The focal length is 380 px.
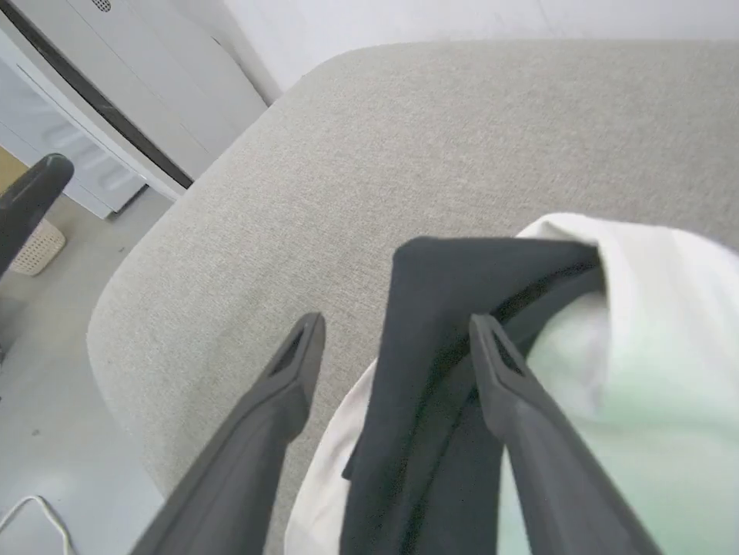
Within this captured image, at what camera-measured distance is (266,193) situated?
0.320 meters

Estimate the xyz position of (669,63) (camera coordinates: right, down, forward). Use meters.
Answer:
(0.188, -0.135, 0.219)

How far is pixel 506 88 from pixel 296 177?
0.571 ft

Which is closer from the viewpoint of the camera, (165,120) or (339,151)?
(339,151)

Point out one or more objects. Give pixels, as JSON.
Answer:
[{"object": "pale basket", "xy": [39, 247]}, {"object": "grey floor", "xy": [48, 386]}]

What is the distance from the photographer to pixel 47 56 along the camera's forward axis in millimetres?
655

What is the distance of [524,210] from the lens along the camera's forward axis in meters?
0.200

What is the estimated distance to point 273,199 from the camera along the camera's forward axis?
0.311 m

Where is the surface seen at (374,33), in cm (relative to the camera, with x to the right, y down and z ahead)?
(0.8, -42.9, 66.3)

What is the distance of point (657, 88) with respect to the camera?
0.211 metres

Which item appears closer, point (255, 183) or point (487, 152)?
point (487, 152)

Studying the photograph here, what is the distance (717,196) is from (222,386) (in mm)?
281

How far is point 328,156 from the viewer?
0.311m

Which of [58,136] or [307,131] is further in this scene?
[58,136]

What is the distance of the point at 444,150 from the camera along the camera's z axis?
255 millimetres

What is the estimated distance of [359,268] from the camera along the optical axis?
0.759ft

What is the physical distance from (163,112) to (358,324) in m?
0.817

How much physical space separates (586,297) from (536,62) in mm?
212
